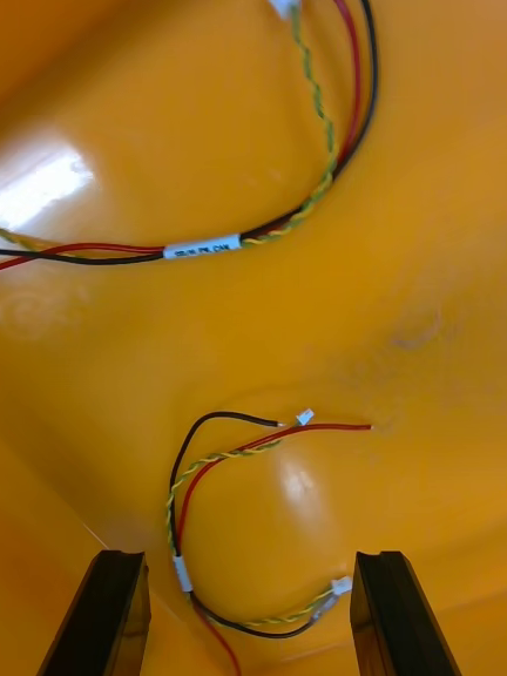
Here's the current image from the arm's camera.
The spot at (195,398) lies at roughly 0.170 m from the camera.
The spot at (387,32) lies at roughly 0.121 m from the camera.
The spot at (326,216) lies at roughly 0.141 m from the camera.
The spot at (94,391) lies at roughly 0.171 m from the camera.
The spot at (504,525) lies at roughly 0.190 m from the camera.
